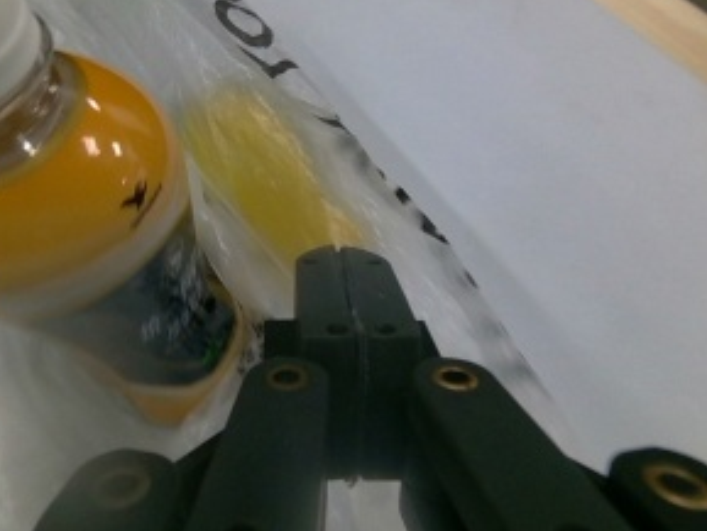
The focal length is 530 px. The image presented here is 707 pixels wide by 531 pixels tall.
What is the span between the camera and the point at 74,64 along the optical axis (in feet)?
0.284

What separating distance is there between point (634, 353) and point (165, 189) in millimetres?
192

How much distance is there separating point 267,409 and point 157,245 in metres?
0.054

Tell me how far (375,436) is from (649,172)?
0.233m

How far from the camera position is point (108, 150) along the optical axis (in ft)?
0.288

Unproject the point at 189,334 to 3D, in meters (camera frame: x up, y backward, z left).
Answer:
(-0.019, -0.143, 0.045)

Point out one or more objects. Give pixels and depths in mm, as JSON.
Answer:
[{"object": "bottle", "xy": [42, 196], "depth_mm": 83}]

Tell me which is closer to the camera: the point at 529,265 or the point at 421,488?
the point at 421,488

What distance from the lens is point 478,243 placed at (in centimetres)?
23.8

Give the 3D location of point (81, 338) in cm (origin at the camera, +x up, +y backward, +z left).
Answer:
(-1.7, -11.4, 6.1)

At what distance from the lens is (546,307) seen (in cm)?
22.5

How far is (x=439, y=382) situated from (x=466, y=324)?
0.495ft

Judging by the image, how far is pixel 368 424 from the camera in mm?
79

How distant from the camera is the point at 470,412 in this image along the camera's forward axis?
0.064 metres

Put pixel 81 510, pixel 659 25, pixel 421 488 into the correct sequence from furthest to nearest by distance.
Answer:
pixel 659 25, pixel 421 488, pixel 81 510

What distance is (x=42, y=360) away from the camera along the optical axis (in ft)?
0.677

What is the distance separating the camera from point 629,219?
0.809 ft

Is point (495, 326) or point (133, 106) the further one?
point (495, 326)
